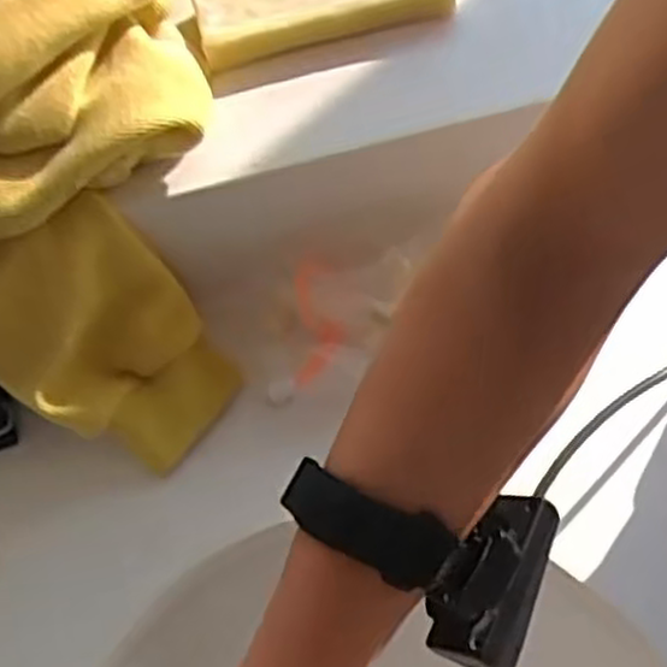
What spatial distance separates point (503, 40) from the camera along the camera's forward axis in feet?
1.629

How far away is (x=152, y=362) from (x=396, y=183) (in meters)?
0.162

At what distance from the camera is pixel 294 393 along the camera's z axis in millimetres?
503

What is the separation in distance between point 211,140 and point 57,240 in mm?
87

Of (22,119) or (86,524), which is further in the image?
(86,524)

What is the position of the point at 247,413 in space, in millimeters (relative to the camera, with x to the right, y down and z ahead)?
(-45, 45, 516)

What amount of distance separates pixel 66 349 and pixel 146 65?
144mm

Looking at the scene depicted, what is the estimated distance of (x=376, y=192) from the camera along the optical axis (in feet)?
1.612

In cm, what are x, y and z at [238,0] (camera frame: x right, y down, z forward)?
(-4.5, -17.0, 51.0)

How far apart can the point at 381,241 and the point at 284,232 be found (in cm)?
5.3

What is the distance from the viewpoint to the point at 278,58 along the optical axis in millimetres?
499

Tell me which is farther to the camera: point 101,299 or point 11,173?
point 101,299

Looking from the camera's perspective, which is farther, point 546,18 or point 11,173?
point 546,18

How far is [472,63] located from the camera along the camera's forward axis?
496 millimetres

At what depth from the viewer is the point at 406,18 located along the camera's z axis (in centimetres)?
49.2

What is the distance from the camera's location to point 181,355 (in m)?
0.512

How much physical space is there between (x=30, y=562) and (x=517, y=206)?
13.58 inches

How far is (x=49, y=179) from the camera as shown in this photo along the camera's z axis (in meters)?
0.439

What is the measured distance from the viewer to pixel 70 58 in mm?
438

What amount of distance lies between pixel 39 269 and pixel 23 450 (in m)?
0.114

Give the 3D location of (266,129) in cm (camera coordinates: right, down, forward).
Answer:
(-3.0, -9.9, 48.0)
